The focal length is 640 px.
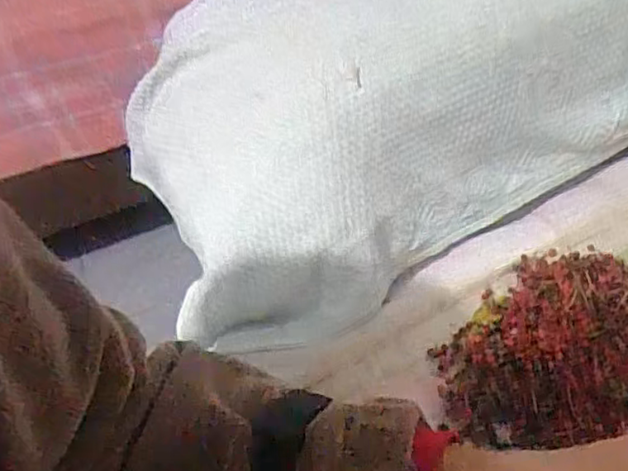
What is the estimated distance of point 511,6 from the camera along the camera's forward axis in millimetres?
477

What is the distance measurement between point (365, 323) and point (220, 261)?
0.387 ft

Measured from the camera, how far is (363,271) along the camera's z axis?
475 mm

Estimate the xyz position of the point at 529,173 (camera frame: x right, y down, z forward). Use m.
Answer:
(0.185, -0.054, 0.535)

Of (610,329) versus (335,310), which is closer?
(610,329)

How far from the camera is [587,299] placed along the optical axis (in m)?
0.43

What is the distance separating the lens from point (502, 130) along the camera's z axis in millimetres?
504

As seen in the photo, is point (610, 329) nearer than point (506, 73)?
Yes

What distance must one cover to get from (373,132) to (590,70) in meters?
0.20

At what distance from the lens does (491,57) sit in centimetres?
47.4

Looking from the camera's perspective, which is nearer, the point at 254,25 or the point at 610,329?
the point at 610,329

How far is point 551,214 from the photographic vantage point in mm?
558

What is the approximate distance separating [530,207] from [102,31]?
2.716 ft

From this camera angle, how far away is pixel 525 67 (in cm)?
48.7

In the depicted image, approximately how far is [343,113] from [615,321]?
23.5 cm

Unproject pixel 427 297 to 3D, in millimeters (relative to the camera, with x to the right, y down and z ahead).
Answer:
(91, 50, 502)

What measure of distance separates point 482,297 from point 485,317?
2.7 cm

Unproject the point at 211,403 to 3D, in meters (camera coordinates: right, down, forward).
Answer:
(-0.046, 0.077, 0.298)

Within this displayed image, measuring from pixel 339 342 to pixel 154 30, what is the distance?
810 millimetres

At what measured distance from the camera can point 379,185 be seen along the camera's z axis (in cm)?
47.1

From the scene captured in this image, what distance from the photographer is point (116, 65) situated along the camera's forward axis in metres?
1.14
